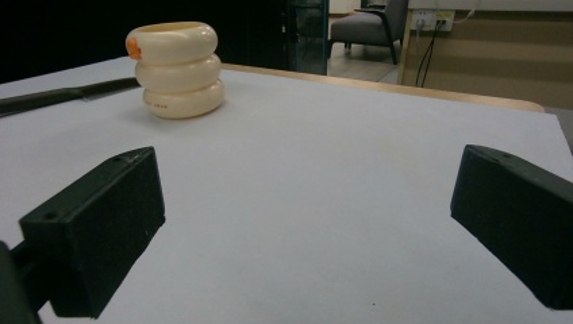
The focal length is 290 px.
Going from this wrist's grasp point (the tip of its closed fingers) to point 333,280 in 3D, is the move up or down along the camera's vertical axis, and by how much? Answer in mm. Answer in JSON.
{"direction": "down", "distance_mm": 59}

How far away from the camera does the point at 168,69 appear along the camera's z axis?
32.4 centimetres

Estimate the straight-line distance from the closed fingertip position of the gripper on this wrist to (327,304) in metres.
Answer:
0.077

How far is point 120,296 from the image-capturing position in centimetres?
15.9

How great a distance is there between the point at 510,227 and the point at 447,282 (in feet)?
0.328

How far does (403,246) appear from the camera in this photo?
17.8 centimetres

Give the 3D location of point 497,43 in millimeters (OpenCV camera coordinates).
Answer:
(877, -488, 1206)

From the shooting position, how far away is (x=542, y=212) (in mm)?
65

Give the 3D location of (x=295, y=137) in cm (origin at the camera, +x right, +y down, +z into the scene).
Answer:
(0.9, -2.6, 30.7)

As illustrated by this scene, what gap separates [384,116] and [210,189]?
0.217 m

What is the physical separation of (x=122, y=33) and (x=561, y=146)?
1.522m

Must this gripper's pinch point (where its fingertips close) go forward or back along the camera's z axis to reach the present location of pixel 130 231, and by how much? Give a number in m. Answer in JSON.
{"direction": "back", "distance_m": 0.039}

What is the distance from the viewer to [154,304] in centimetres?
15.4

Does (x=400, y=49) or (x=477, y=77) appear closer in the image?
(x=477, y=77)

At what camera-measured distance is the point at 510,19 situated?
1151 mm

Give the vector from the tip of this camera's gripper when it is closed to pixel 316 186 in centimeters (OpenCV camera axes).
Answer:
(1.6, 1.4, 12.1)

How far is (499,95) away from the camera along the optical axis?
4.165 feet

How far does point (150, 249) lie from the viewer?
0.612 ft

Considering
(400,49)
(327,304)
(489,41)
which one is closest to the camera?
(327,304)

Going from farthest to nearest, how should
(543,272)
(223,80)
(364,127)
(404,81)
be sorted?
1. (404,81)
2. (223,80)
3. (364,127)
4. (543,272)

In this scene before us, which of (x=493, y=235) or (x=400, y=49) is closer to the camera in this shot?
(x=493, y=235)

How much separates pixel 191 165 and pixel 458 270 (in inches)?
8.63

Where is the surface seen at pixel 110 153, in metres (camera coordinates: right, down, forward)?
(-0.178, -0.008, 0.295)

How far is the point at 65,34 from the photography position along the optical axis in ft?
3.726

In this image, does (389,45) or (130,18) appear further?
(389,45)

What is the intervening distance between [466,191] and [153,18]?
1.613m

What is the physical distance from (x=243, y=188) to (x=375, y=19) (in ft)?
10.989
